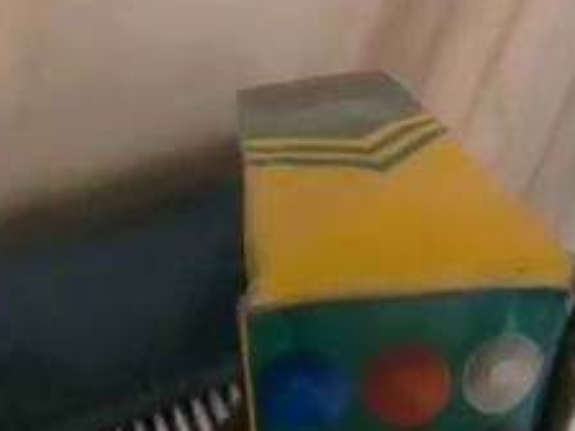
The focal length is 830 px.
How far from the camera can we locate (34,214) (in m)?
0.24

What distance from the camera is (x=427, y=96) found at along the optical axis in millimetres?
279

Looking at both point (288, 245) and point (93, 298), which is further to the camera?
point (93, 298)

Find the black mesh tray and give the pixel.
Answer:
(29,401)

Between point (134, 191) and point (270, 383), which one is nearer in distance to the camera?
point (270, 383)

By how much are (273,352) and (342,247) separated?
1.1cm

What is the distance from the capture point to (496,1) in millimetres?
274

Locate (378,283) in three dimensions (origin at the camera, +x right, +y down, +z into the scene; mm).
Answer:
(7, 5, 62)

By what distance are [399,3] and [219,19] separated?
58 millimetres

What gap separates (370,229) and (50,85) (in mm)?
174

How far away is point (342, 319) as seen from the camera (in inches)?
2.45

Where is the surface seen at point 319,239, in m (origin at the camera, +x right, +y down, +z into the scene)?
(0.003, 0.002, 0.070)

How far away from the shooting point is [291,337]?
0.06 metres

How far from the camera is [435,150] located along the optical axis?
9.4cm

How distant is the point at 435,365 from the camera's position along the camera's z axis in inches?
2.51

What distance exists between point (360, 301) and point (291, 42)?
19.8 centimetres

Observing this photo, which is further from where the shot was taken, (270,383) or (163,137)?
(163,137)

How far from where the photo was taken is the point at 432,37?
27.0cm
